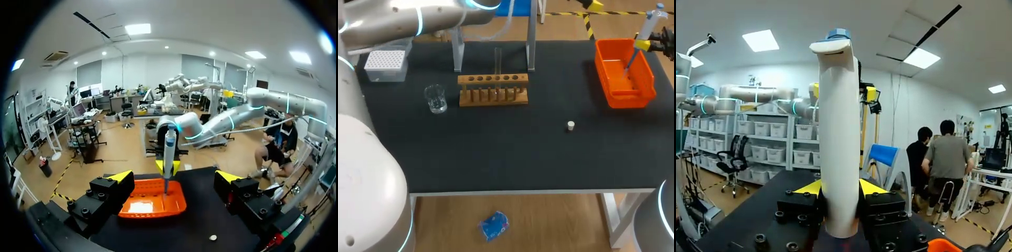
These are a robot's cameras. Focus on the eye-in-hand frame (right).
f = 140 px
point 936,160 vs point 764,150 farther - Point 764,150.
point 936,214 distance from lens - 1.03 meters.
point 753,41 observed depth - 1.74 meters.
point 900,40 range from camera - 1.80 meters.
